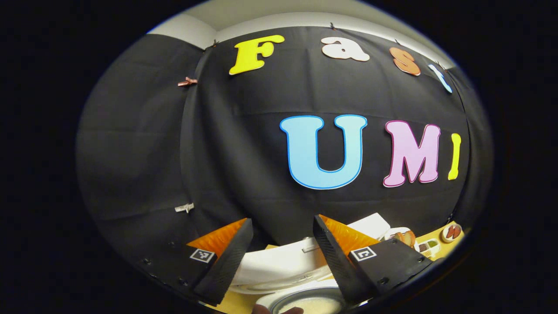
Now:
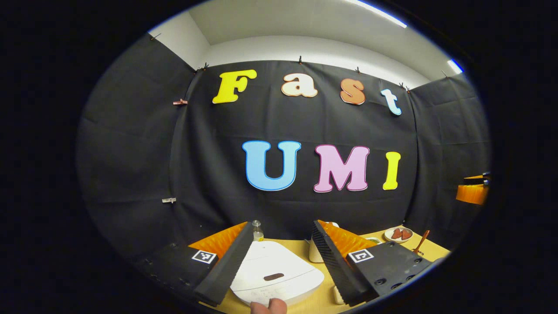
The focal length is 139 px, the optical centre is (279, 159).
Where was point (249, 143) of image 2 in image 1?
[290, 120]
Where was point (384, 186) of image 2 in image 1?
[449, 176]
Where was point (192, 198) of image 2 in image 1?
[214, 204]
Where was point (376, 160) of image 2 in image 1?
[444, 143]
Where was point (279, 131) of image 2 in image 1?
[333, 101]
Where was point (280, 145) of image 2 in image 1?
[337, 120]
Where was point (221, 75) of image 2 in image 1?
[237, 45]
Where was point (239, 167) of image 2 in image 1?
[277, 157]
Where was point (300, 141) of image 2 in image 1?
[365, 116]
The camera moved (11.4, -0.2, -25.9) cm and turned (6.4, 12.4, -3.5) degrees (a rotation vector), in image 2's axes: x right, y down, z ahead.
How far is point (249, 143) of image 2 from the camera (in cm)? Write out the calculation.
Match in image 1: (290, 120)
Lens distortion: too large to triangulate
Depth: about 77.4 cm
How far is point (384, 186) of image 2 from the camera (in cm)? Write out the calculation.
Match in image 1: (449, 176)
Lens distortion: too large to triangulate
Depth: about 69.3 cm
